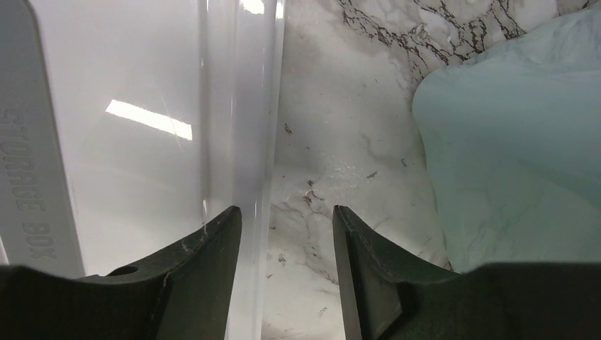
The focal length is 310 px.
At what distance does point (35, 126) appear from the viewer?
0.410 ft

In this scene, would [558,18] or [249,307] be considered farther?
[249,307]

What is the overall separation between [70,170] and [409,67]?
0.166m

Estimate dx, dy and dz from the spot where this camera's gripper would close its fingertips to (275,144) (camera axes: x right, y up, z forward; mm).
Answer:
(-7, 34, 11)

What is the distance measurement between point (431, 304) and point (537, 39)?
168 mm

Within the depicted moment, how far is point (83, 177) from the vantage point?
135mm

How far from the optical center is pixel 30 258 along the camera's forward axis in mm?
146

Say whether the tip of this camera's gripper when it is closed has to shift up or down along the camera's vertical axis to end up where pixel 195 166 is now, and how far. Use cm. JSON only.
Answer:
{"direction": "up", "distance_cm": 2.2}

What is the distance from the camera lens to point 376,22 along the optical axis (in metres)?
0.145

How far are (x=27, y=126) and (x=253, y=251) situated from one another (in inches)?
4.77

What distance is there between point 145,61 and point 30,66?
0.041 m

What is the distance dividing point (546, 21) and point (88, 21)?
0.698ft

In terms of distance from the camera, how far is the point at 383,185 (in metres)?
0.179

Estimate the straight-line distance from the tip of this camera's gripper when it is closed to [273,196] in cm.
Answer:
2.5

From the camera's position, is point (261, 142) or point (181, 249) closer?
point (181, 249)

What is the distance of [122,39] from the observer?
0.402 ft

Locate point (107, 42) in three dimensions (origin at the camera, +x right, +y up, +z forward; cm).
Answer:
(-7.9, 5.2, 12.2)

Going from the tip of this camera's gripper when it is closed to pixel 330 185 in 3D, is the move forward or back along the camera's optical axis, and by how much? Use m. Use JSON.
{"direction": "forward", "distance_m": 0.025}

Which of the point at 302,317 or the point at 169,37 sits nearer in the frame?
the point at 169,37

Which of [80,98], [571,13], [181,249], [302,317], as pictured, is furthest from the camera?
[302,317]

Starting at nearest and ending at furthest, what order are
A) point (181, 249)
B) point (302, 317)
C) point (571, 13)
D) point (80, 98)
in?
point (181, 249), point (80, 98), point (571, 13), point (302, 317)

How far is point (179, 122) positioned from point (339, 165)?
0.277 feet

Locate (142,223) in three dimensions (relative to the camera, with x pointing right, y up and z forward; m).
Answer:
(-0.078, -0.024, 0.148)

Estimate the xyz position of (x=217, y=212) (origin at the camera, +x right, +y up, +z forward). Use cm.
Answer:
(-4.5, -2.1, 16.2)

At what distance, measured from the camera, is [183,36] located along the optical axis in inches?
5.01

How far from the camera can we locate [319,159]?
16.7cm

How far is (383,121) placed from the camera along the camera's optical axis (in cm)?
16.4
